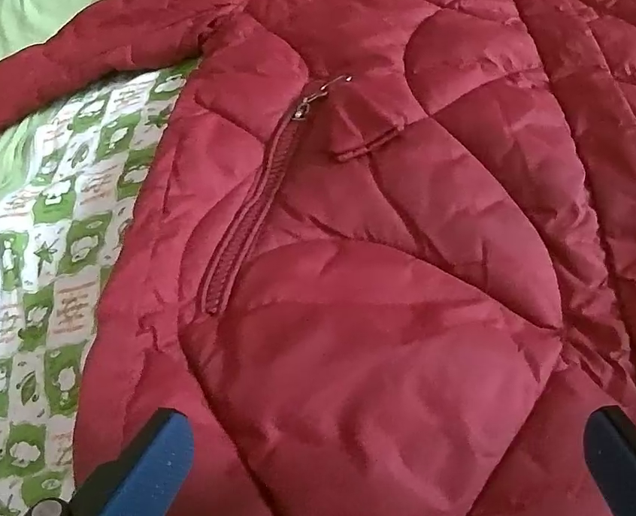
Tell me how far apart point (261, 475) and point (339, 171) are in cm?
14.8

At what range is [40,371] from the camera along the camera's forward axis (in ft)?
0.846

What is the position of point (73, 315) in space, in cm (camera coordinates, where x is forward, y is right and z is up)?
(27.1, -16.1, -3.5)

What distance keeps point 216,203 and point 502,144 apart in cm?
15.1

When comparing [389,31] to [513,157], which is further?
[389,31]

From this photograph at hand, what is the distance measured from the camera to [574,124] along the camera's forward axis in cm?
22.1

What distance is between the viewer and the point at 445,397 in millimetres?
156

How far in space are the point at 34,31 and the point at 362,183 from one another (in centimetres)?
59.6

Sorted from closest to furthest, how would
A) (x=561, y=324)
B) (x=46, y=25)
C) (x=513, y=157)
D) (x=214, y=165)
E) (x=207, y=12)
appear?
(x=561, y=324) < (x=513, y=157) < (x=214, y=165) < (x=207, y=12) < (x=46, y=25)

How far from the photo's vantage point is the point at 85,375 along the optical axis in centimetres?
17.0

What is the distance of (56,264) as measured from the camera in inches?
11.47

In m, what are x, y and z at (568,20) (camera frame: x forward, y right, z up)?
(0.259, 0.168, 0.171)

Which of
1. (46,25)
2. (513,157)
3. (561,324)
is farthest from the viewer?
(46,25)

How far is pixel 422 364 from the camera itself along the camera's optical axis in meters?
0.163

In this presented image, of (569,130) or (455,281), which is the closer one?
(455,281)

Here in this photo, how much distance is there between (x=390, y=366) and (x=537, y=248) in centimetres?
9.2

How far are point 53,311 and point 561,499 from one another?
0.309 meters

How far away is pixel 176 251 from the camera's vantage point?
0.214 m

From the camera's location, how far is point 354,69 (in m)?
0.269

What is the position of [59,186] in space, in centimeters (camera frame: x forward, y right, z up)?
(31.6, -20.1, 5.6)

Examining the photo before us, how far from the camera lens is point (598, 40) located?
24.2 cm

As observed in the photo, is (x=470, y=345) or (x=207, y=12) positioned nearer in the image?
(x=470, y=345)

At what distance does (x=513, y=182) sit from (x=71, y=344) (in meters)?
0.272
